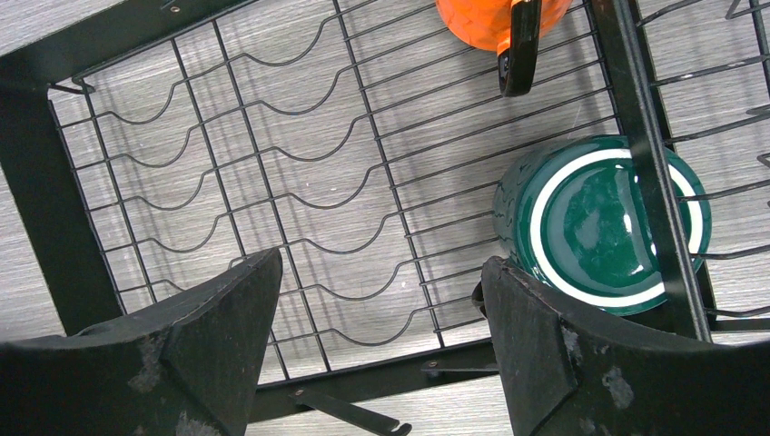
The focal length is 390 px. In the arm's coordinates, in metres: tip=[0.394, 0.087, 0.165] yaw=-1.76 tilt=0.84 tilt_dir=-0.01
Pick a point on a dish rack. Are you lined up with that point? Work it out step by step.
Dish rack: pixel (225, 129)
Where the gripper would land, going straight down: (420, 233)
Offset right in the image ≈ -0.146 m
Offset up in the image ≈ 0.076 m
Image right, in the arm's axes = (cos(yaw), sin(yaw)) = (cos(-1.76), sin(-1.76)) = (-0.188, -0.982)
Image up, in the arm's axes = (-sin(yaw), cos(yaw)) = (0.982, -0.188)
Move = offset right × image right + offset up × image up = -0.146 × (-0.188, -0.982) + 0.076 × (0.982, -0.188) = (0.102, 0.129) m
New position = tip + move = (0.394, 0.087) + (0.102, 0.129) = (0.496, 0.216) m
Length of the move = √(0.102² + 0.129²) = 0.164 m
Lined up (within 0.02 m)? 0.164 ≥ 0.02, so no
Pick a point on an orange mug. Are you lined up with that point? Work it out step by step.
Orange mug: pixel (501, 26)
Where the gripper would land, going straight down: (420, 233)
Offset right in the image ≈ 0.050 m
Offset up in the image ≈ 0.117 m
Image right, in the arm's axes = (cos(yaw), sin(yaw)) = (cos(-1.76), sin(-1.76)) = (-0.188, -0.982)
Image up, in the arm's axes = (-sin(yaw), cos(yaw)) = (0.982, -0.188)
Move = offset right × image right + offset up × image up = 0.050 × (-0.188, -0.982) + 0.117 × (0.982, -0.188) = (0.105, -0.071) m
New position = tip + move = (0.394, 0.087) + (0.105, -0.071) = (0.499, 0.016) m
Length of the move = √(0.105² + (-0.071)²) = 0.127 m
Lined up (within 0.02 m)? 0.127 ≥ 0.02, so no
